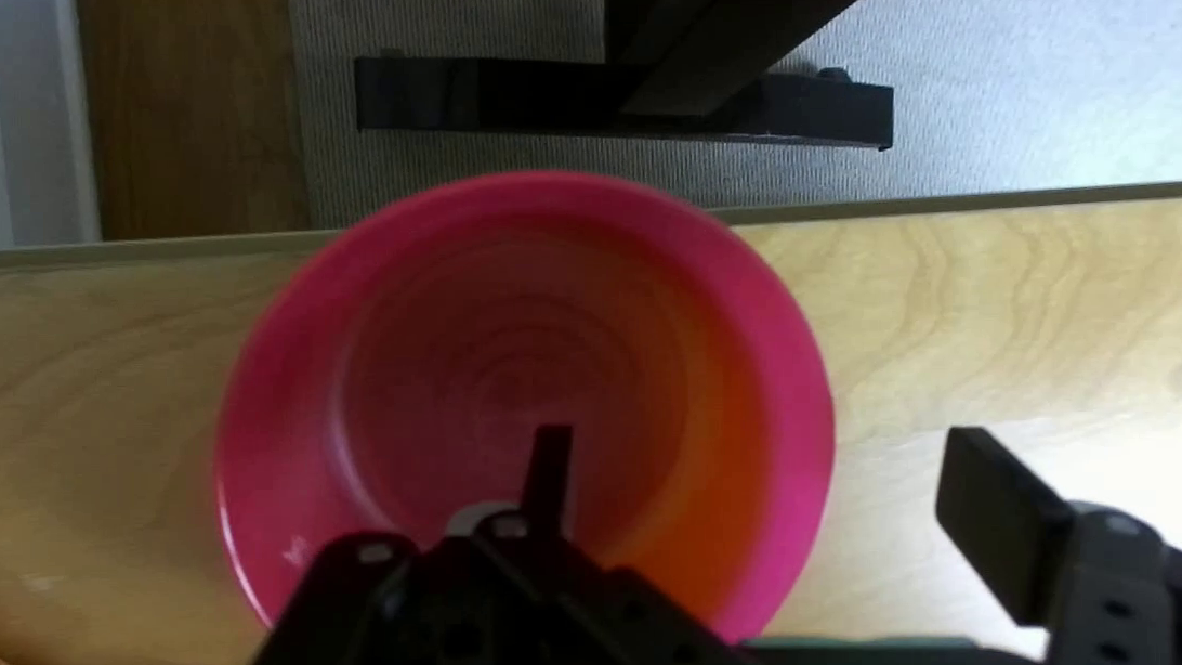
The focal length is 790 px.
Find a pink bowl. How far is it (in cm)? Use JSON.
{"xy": [532, 299], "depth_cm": 18.1}
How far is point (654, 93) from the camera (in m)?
0.76
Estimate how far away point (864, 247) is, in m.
0.23
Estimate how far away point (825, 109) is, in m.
0.92
